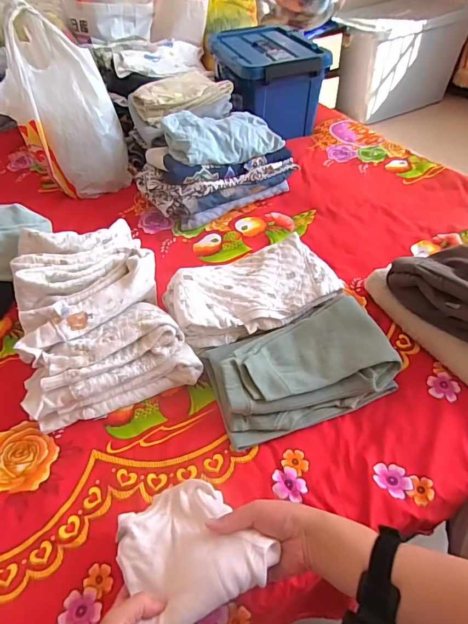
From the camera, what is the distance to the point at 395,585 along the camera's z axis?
0.361 meters

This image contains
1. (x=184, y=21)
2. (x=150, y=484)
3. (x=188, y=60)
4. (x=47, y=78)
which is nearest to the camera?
(x=150, y=484)

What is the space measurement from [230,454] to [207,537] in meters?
0.156

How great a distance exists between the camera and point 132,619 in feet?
1.303

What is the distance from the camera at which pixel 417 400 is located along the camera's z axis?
63.0 centimetres

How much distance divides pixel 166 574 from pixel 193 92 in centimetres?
107.6

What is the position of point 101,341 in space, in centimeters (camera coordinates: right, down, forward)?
(-21.0, 4.7, 64.0)

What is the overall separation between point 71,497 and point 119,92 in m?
1.073

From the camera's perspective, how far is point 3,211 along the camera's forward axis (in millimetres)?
841

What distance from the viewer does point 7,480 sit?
1.963 feet

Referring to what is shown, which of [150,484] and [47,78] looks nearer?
[150,484]

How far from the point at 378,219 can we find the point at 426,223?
0.104 meters

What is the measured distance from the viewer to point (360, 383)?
620 mm

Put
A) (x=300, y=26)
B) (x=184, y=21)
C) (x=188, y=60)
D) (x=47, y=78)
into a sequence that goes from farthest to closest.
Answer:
(x=300, y=26)
(x=184, y=21)
(x=188, y=60)
(x=47, y=78)

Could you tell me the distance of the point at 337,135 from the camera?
1.270 meters

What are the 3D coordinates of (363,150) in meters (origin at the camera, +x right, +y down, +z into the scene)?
(0.386, -0.483, 1.208)

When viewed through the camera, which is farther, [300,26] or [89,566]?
[300,26]

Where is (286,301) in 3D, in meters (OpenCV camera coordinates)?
(0.093, -0.018, 0.710)

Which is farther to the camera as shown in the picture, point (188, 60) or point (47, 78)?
point (188, 60)

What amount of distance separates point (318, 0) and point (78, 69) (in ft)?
4.237

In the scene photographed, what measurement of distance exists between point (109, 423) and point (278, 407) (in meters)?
0.269

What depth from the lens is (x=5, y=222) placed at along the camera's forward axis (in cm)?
84.5

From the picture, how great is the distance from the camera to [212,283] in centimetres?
72.9
